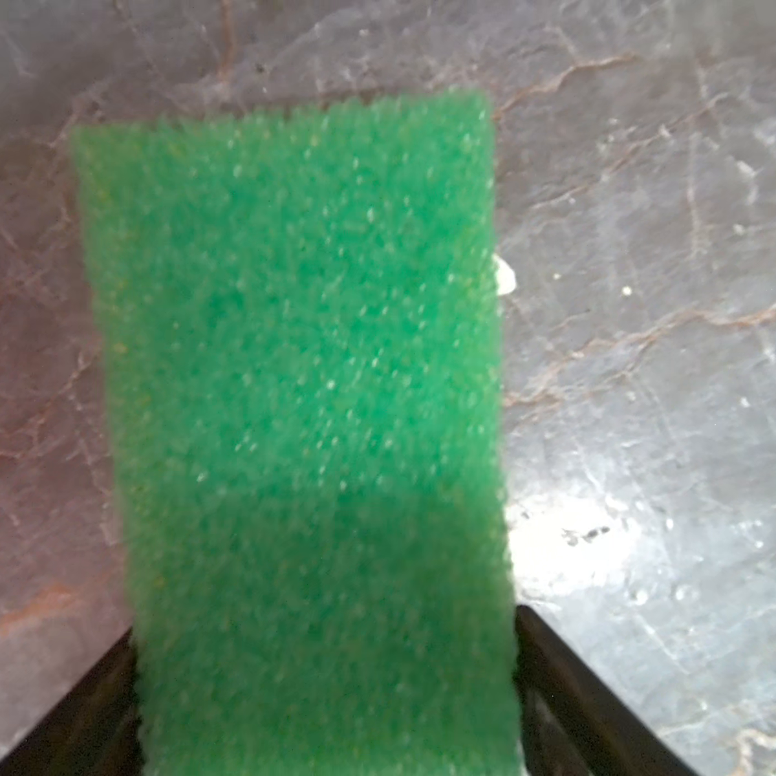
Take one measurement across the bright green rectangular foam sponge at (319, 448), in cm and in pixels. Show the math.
True size ≈ 8.2 cm
Edge pixels: (114, 468), (499, 432)
Apparent size = sqrt((499 - 114)^2 + (468 - 432)^2) = 387 px
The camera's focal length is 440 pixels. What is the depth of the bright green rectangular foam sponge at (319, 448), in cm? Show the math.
Distance = focal length * true size / apparent size = 440 * 8.2 / 387 = 9.3 cm
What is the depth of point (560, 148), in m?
0.09
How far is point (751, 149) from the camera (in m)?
0.09
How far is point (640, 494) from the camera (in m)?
0.09
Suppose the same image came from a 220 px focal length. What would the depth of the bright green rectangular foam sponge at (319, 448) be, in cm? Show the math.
Distance = focal length * true size / apparent size = 220 * 8.2 / 387 = 4.7 cm
